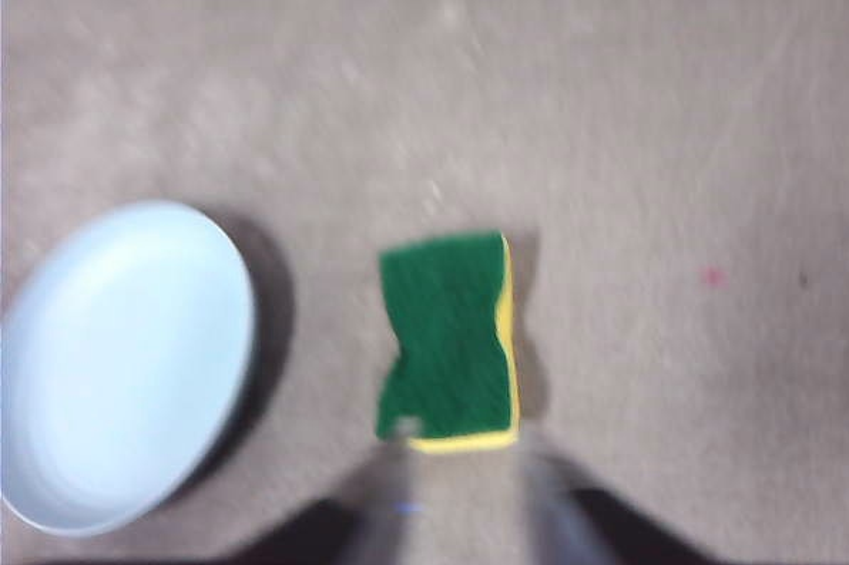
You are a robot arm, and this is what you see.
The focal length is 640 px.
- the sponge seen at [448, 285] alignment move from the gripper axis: Left by 0.009 m and down by 0.027 m
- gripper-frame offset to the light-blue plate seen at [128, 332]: Left by 0.215 m, down by 0.087 m and forward by 0.266 m
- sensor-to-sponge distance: 0.314 m
